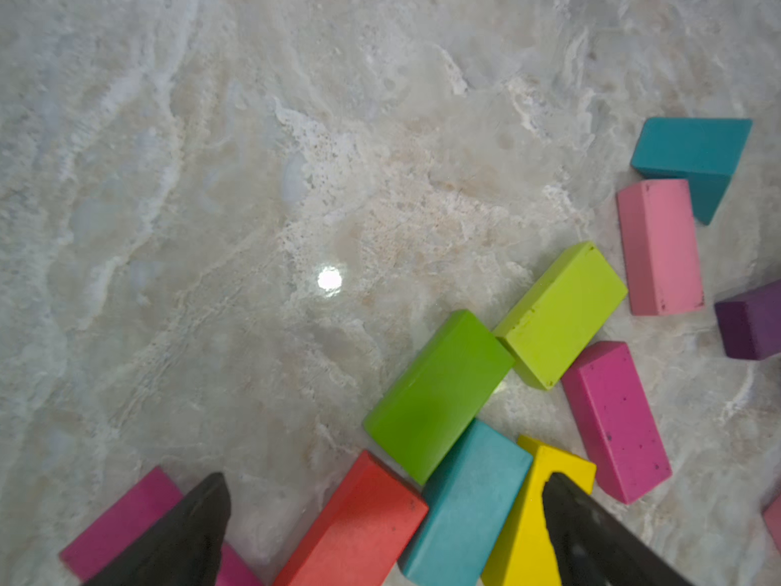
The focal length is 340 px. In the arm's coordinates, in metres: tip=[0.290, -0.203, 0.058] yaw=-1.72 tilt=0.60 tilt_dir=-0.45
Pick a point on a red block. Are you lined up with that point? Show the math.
Red block: pixel (357, 525)
Where the gripper would land, going straight down: (368, 441)
Gap right in the image ≈ -0.005 m
Gap up in the image ≈ -0.026 m
Image right, in the arm's axes = (cos(yaw), sin(yaw)) = (cos(-1.72), sin(-1.72)) = (-0.149, -0.989)
Image up, in the arm's axes = (-sin(yaw), cos(yaw)) = (0.989, -0.149)
Move = gap right · image right + gap up · image up = -0.005 · (-0.149, -0.989) + (-0.026) · (0.989, -0.149) = (-0.025, 0.009) m
Target = tip + move = (0.290, -0.203) + (-0.025, 0.009) = (0.265, -0.194) m
Distance to move = √((-0.025)² + 0.009²) = 0.027 m
Lined up (within 0.02 m)? 0.027 ≥ 0.02, so no
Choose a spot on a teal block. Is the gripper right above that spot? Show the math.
Teal block: pixel (471, 504)
Where the gripper would land, going straight down: (368, 441)
Gap right in the image ≈ 0.040 m
Gap up in the image ≈ -0.024 m
Image right, in the arm's axes = (cos(yaw), sin(yaw)) = (cos(-1.72), sin(-1.72)) = (-0.149, -0.989)
Image up, in the arm's axes = (-sin(yaw), cos(yaw)) = (0.989, -0.149)
Move = gap right · image right + gap up · image up = 0.040 · (-0.149, -0.989) + (-0.024) · (0.989, -0.149) = (-0.030, -0.036) m
Target = tip + move = (0.290, -0.203) + (-0.030, -0.036) = (0.260, -0.239) m
Distance to move = √((-0.030)² + (-0.036)²) = 0.047 m
Lined up (within 0.02 m)? 0.047 ≥ 0.02, so no
